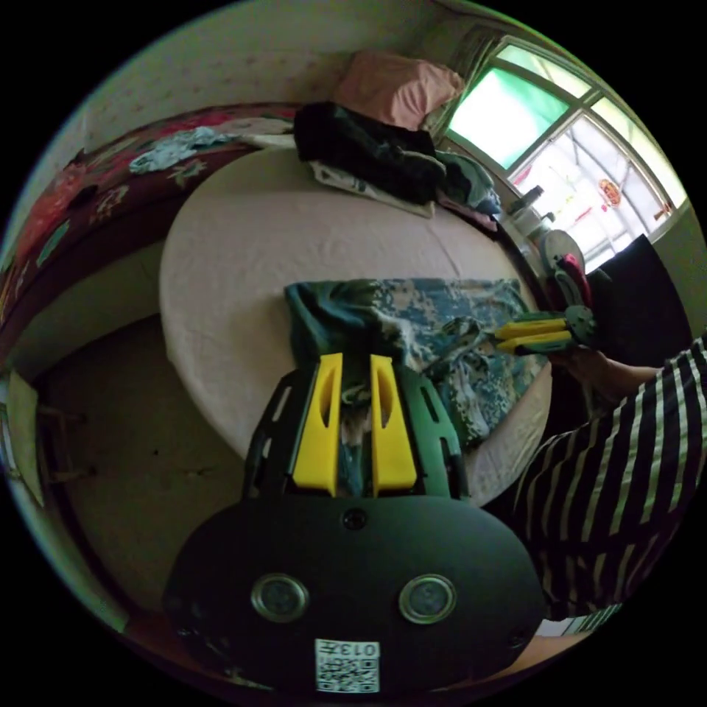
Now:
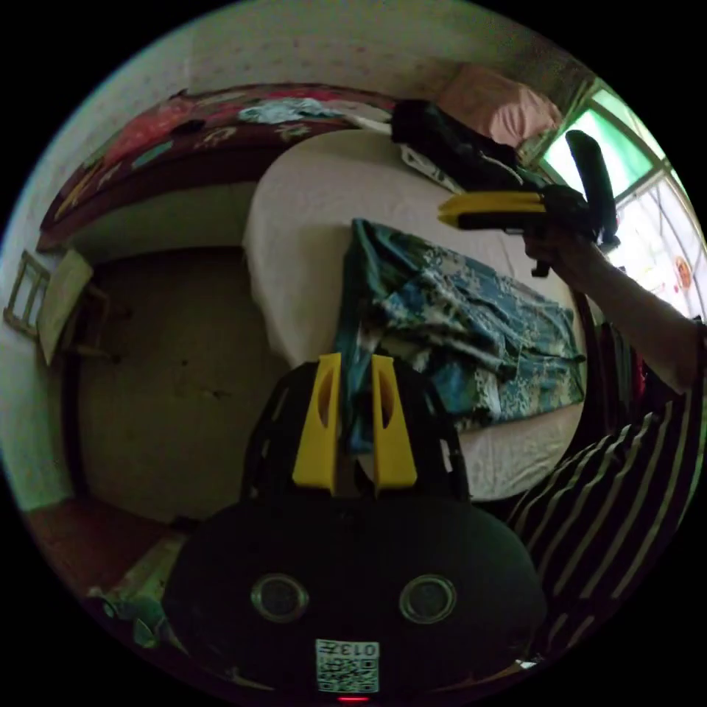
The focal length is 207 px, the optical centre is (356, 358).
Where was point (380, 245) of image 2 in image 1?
[324, 314]
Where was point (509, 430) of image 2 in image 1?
[499, 431]
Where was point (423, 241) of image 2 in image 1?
[367, 282]
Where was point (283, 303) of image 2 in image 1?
[249, 429]
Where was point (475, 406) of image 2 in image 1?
[467, 441]
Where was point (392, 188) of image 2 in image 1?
[313, 220]
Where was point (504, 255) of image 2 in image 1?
[444, 256]
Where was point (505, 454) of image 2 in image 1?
[501, 453]
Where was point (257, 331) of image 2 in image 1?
hidden
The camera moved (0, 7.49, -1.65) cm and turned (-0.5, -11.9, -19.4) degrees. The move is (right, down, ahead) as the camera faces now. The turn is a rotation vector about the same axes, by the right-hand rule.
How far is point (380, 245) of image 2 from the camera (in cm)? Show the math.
Match in image 1: (324, 314)
Lens distortion: too large to triangulate
Estimated depth ≈ 19.6 cm
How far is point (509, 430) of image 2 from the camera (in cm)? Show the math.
Match in image 1: (499, 431)
Lens distortion: too large to triangulate
Estimated depth ≈ 21.3 cm
